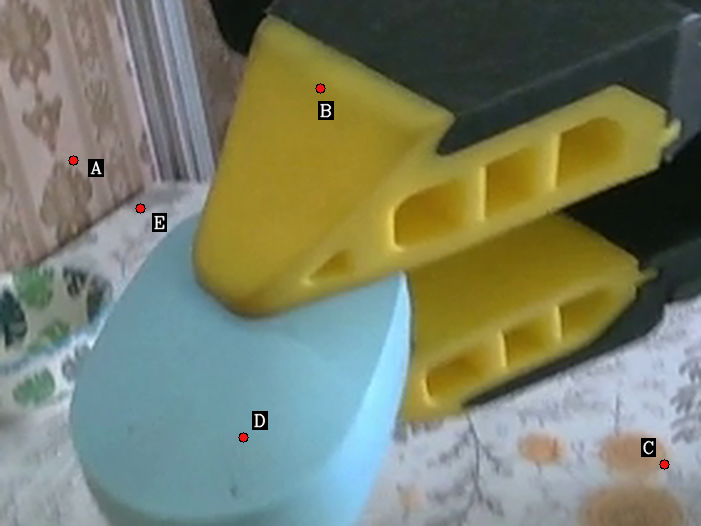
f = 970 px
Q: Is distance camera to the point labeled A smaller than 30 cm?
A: No.
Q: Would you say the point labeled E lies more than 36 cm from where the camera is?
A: Yes.
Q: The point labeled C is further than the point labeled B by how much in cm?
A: 30.1 cm.
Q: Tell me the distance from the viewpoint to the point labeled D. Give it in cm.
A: 11.9 cm.
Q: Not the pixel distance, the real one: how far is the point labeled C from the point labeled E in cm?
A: 50.3 cm.
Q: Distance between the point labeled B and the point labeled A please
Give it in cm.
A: 69.2 cm.
